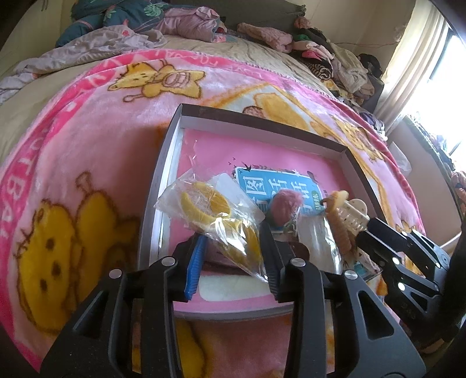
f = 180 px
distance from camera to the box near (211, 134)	23.8 centimeters
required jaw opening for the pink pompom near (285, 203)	2.7 centimeters
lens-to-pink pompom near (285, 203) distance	16.3 centimeters
